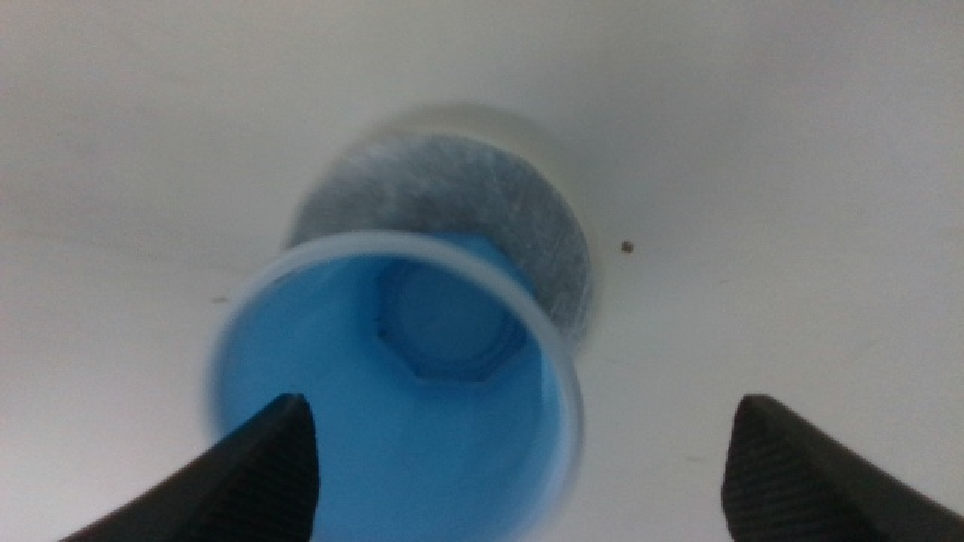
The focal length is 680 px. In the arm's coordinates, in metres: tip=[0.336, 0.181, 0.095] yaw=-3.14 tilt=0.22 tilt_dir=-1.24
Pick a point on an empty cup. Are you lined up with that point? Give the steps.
Empty cup: at (399, 384)
Going straight down, the gripper lands at: (521, 348)
Error right in the picture ≈ -0.035 m
Error up in the picture ≈ -0.011 m
Picture right, in the arm's axes = (cos(yaw), sin(yaw)) = (cos(-3.14), sin(-3.14)) = (-1.000, -0.002)
Picture up, in the arm's axes = (-sin(yaw), cos(yaw)) = (0.002, -1.000)
Move = error right · picture right + error up · picture up = -0.035 · (-1.000, -0.002) + (-0.011) · (0.002, -1.000) = (0.035, 0.011) m
Goal = tip + move = (0.336, 0.181) + (0.035, 0.011) = (0.371, 0.192) m
Length of the move = √(0.035² + 0.011²) = 0.037 m
Lined up (within 0.02 m)? 0.037 ≥ 0.02, so no
